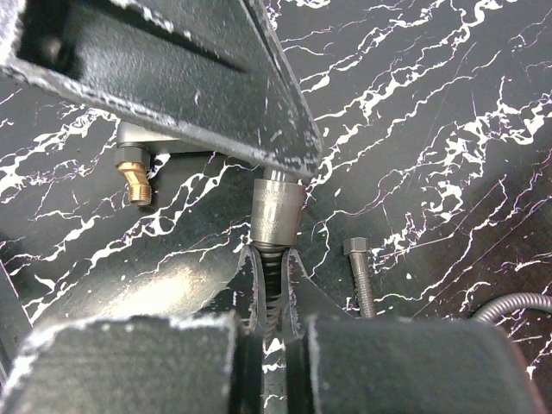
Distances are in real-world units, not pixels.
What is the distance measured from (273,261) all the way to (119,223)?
0.235 metres

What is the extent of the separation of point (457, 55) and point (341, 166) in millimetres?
212

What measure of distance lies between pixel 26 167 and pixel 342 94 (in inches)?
13.25

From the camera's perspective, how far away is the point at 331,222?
12.70 inches

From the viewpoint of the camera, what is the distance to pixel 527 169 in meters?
0.349

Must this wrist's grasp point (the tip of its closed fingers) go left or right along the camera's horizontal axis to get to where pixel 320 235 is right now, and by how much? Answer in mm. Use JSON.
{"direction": "right", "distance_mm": 40}

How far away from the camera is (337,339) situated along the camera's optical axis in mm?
41

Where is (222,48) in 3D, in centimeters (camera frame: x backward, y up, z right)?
(-9.4, 4.5, -1.6)

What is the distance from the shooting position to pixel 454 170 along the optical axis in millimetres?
346

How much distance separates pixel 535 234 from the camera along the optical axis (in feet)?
1.067

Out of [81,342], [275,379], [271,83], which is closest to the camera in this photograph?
[81,342]

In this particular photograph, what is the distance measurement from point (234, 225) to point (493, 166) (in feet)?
0.900

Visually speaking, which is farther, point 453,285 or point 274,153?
point 453,285

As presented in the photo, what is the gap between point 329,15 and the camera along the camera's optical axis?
16.28 inches

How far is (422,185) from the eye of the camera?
339mm

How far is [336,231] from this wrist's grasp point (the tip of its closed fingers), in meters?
0.180

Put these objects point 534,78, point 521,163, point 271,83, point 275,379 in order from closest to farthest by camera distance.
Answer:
point 271,83 < point 275,379 < point 521,163 < point 534,78

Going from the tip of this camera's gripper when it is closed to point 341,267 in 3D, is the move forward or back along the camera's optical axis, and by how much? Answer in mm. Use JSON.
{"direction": "forward", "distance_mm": 159}

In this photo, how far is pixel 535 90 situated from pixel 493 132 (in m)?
0.084

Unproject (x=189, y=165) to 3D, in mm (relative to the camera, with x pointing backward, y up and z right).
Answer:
(-339, 46, -90)

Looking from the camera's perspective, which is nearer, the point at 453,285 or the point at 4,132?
the point at 453,285

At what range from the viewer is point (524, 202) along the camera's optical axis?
33.6cm

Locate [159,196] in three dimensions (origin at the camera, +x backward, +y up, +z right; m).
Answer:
(-0.327, 0.014, -0.116)

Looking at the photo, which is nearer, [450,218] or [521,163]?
[450,218]

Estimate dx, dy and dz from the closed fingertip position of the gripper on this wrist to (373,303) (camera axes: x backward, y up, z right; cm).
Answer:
(-14.0, -6.0, 8.3)

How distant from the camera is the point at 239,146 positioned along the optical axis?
0.334ft

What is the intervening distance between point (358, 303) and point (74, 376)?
11.17 inches
